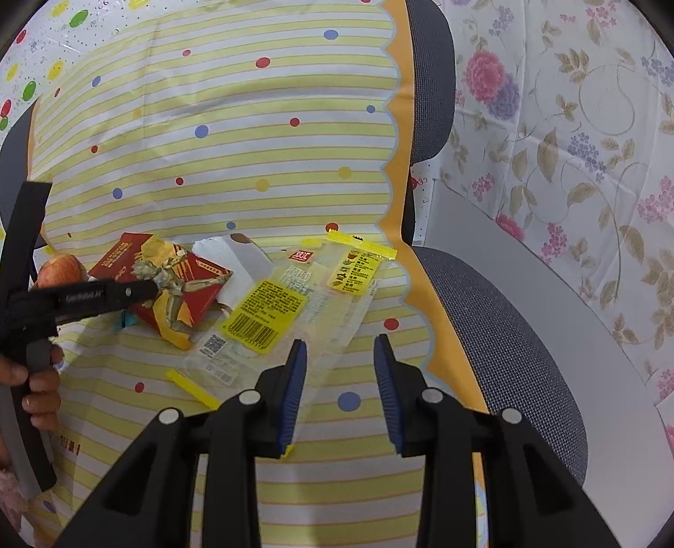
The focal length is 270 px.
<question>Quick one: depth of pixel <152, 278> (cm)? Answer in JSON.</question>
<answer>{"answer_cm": 21.3}</answer>
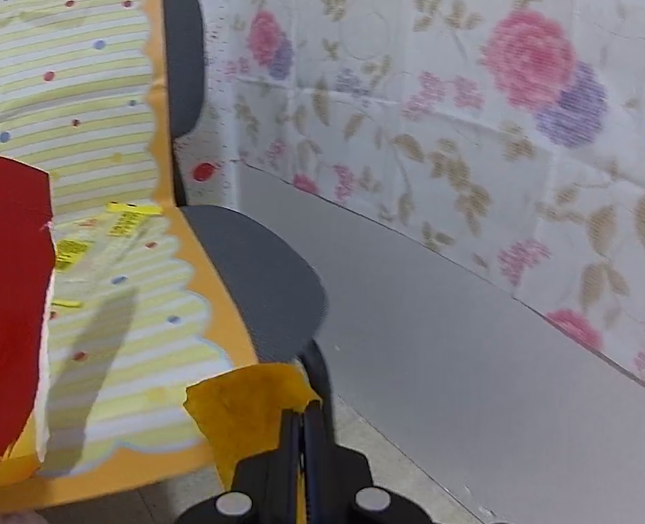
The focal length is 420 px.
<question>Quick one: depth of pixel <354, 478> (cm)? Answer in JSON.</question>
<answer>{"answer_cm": 8.3}</answer>
